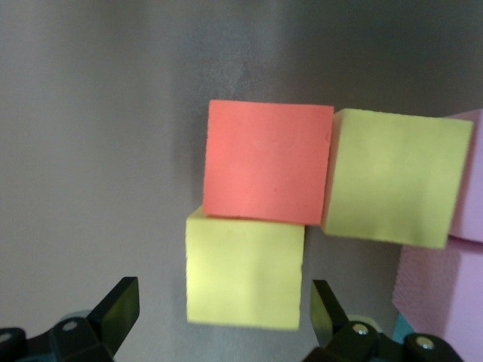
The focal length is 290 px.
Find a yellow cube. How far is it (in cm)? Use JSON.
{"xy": [245, 272], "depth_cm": 15.6}
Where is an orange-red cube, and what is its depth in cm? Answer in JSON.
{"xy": [269, 160], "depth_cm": 14.6}
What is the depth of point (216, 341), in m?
0.224
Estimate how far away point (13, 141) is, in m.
0.219
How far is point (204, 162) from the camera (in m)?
0.207
